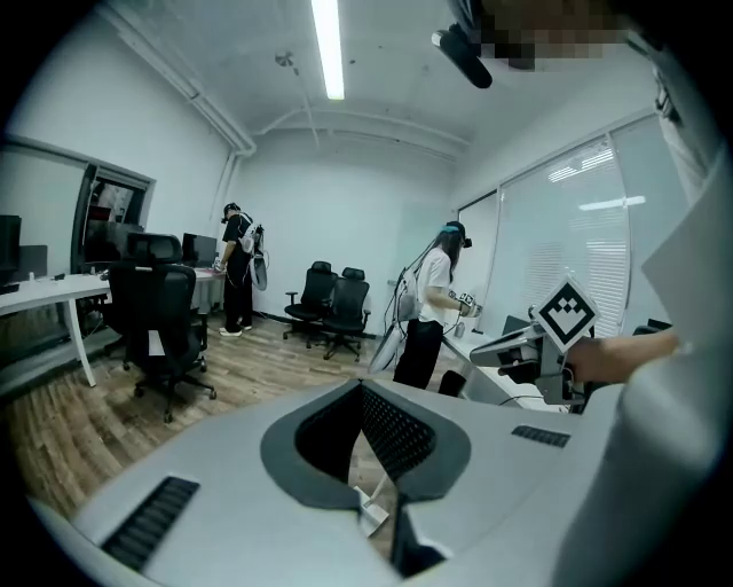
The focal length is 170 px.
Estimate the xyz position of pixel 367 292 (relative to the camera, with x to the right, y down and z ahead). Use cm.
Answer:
(5.9, -0.4, 252.8)

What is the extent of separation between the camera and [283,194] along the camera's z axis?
8.005 ft

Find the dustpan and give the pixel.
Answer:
(372, 511)

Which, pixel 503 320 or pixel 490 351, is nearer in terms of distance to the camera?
pixel 490 351

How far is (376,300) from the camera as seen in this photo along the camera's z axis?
8.960ft

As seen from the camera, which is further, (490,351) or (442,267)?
(442,267)

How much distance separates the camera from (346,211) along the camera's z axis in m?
2.527

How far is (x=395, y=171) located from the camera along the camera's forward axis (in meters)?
2.451

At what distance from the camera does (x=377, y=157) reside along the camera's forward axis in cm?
241.1

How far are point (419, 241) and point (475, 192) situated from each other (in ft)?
3.572

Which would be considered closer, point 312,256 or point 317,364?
point 317,364

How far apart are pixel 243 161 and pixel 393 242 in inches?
120.83

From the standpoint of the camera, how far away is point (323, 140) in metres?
2.324

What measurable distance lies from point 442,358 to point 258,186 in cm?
416.3

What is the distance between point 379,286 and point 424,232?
1125 mm

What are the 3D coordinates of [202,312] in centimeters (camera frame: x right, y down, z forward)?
(-112.5, 13.5, 94.6)

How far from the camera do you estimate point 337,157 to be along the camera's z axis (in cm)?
239.0

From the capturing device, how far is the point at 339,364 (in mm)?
1955
